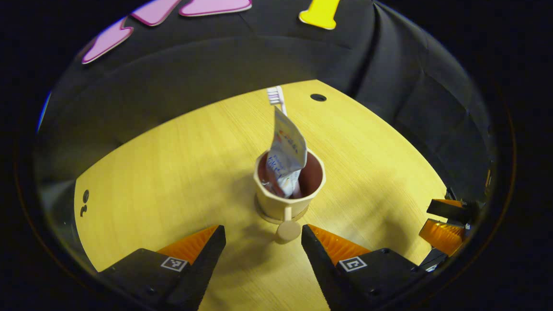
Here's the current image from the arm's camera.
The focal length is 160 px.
Q: What's the range from the camera to point x=327, y=221?
(A) 51 millimeters
(B) 220 millimeters
(C) 83 millimeters
(D) 135 millimeters
A: B
Q: What depth does the camera see point x=154, y=217 at?
(A) 426 millimeters
(B) 128 millimeters
(C) 191 millimeters
(D) 285 millimeters
A: C
Q: Tell me the depth offset from point x=151, y=111 to point x=288, y=64.
(A) 525 millimeters
(B) 250 millimeters
(C) 119 millimeters
A: C
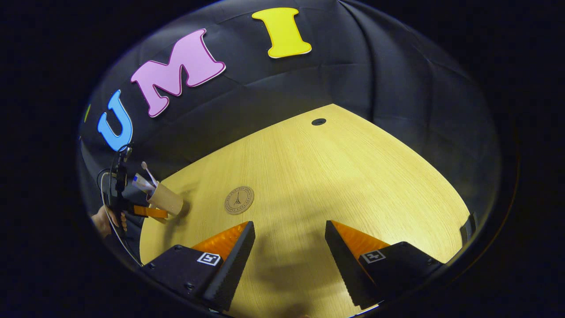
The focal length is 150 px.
Q: What's the range from the camera to point x=382, y=89?
(A) 429 millimeters
(B) 173 millimeters
(C) 675 millimeters
(D) 273 millimeters
A: A
Q: What depth does the camera see point x=211, y=181 at?
(A) 426 millimeters
(B) 303 millimeters
A: A
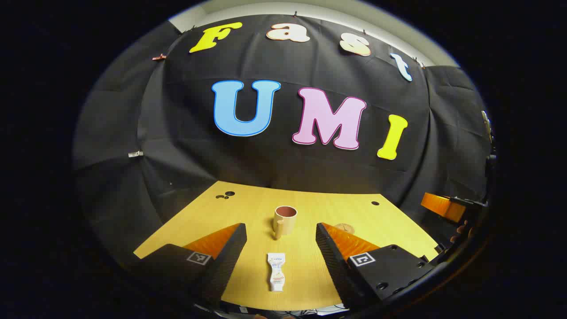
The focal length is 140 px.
Q: What's the range from the camera to point x=334, y=80?
(A) 363 millimeters
(B) 529 millimeters
A: B
Q: What depth does the camera see point x=304, y=270 at?
(A) 78 millimeters
(B) 183 millimeters
(C) 120 millimeters
(D) 281 millimeters
A: D
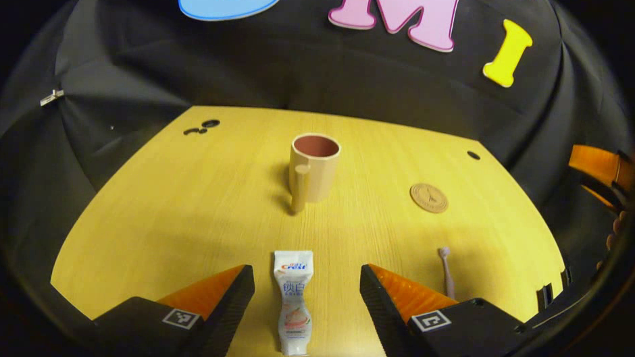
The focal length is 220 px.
Q: What's the range from the camera to point x=352, y=92?
(A) 557 millimeters
(B) 241 millimeters
(C) 158 millimeters
(D) 366 millimeters
A: A
Q: What depth does the camera see point x=411, y=243 at?
(A) 818 millimeters
(B) 503 millimeters
(C) 190 millimeters
(D) 309 millimeters
A: D
